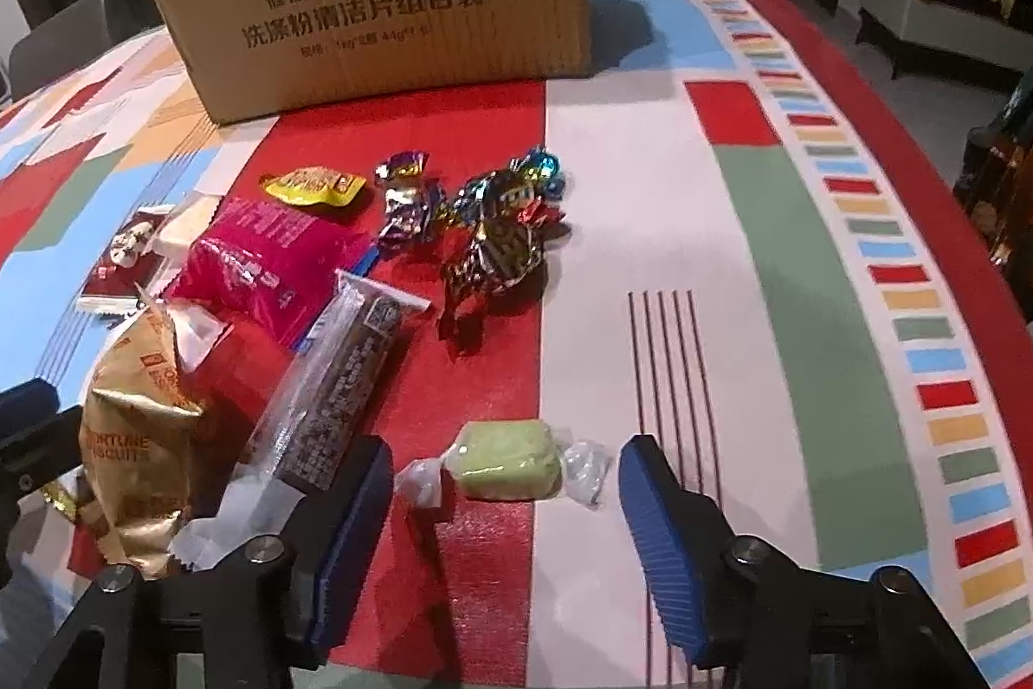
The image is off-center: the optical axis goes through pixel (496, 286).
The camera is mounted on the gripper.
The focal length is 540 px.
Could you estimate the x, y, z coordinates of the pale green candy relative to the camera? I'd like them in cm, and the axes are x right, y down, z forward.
(-0.2, 3.8, 12.6)
